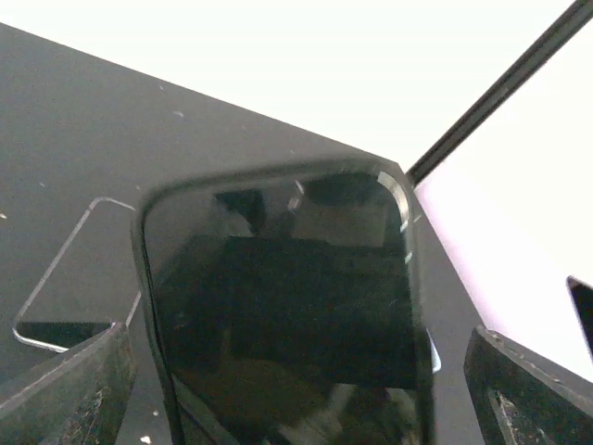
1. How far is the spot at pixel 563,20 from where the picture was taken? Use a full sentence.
The spot at pixel 563,20 appears at a camera distance of 0.585 m.
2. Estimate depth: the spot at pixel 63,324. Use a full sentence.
Relative to the camera, the spot at pixel 63,324 sits at a depth of 0.270 m.
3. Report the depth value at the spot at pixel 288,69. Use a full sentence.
Along the camera's viewing axis, the spot at pixel 288,69 is 0.571 m out.
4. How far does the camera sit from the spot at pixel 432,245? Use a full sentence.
The range from the camera to the spot at pixel 432,245 is 0.649 m.
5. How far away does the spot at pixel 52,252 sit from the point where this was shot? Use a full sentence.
The distance between the lens and the spot at pixel 52,252 is 0.303 m.
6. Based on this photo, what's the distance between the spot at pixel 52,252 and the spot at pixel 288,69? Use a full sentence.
The 3D distance between the spot at pixel 52,252 and the spot at pixel 288,69 comes to 0.425 m.
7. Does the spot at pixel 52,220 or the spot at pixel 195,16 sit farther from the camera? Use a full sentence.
From the camera's viewpoint, the farther of the spot at pixel 52,220 and the spot at pixel 195,16 is the spot at pixel 195,16.
